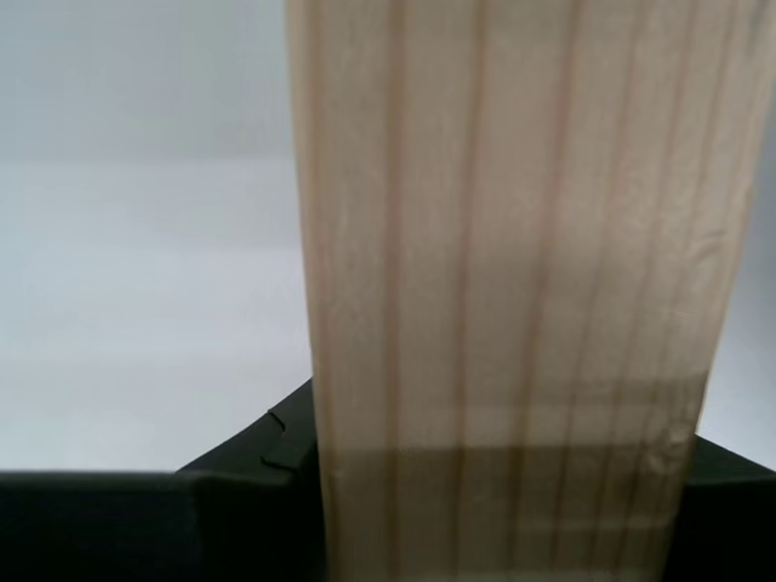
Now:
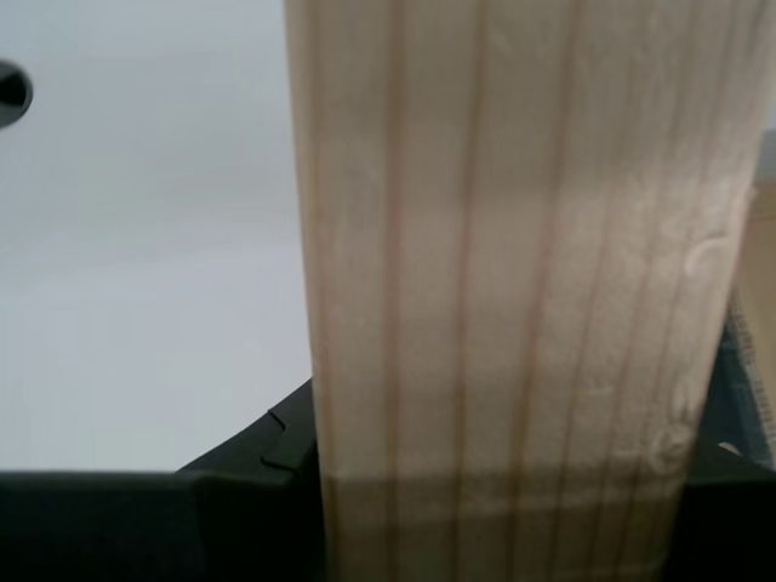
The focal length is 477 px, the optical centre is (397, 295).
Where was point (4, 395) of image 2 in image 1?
out of view
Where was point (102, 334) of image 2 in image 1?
[120, 139]
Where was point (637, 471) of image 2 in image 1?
on the gripper
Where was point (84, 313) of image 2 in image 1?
[96, 105]
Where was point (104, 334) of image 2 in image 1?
[123, 140]
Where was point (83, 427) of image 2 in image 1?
[89, 264]
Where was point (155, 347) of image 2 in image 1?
[192, 170]
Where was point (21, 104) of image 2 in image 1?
out of view
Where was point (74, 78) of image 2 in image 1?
out of view
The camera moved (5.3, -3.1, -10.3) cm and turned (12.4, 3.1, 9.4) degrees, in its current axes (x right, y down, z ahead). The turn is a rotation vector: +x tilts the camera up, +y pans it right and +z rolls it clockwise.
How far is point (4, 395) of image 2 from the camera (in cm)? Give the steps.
Match in image 1: out of view, so can't triangulate
Depth by eye ≈ 34.2 cm
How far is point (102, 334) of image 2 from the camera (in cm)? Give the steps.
Match in image 1: (120, 139)
Lens distortion: small
Without the rotation = (120, 139) rotated by (-12.4, -3.1, -9.4) degrees = (82, 292)
Shift in y = 292 - 334 = -42 px
Pixels from centre = 292 - 295 = -3 px
Depth = (focal length × move down - pixels from centre × move ahead) / shift = (477 × (-3.1) - (-3) × (-10.3)) / (-42) = (-1478.7 - 30.9) / (-42) = -1509.6 / (-42) = 35.9 cm
